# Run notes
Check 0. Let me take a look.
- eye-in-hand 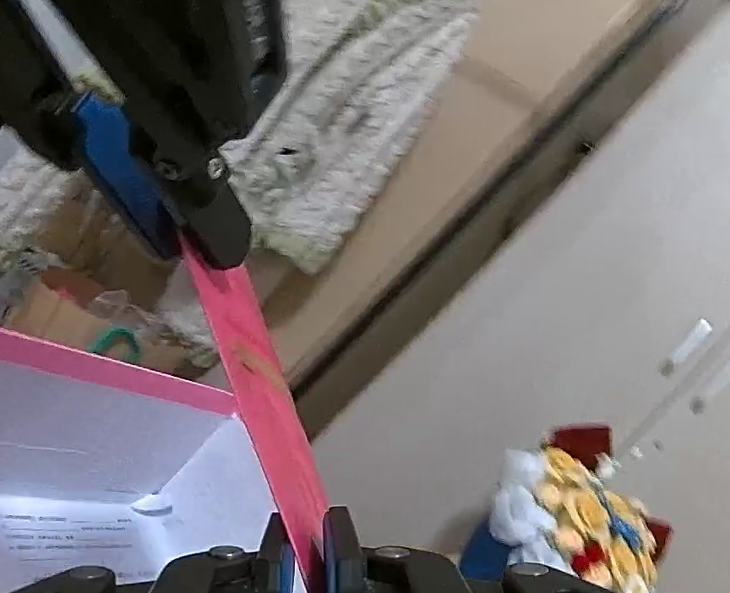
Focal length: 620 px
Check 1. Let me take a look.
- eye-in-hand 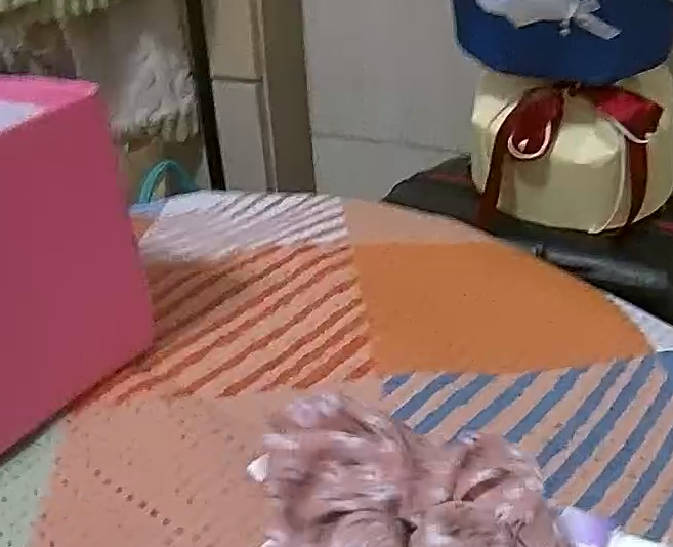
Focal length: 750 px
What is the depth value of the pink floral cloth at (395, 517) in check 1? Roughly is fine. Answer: 13 centimeters
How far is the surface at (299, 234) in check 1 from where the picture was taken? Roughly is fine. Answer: 41 centimeters
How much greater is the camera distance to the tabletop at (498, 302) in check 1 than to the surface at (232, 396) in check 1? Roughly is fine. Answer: 6 centimeters
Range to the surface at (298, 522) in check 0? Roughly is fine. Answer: 13 centimeters
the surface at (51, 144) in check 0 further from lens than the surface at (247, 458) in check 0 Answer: no
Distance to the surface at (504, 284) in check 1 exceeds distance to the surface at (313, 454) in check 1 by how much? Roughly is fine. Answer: 21 centimeters
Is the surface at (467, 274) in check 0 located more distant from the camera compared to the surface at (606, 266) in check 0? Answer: yes
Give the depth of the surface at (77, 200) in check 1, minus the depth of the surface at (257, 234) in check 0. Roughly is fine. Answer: -83 centimeters
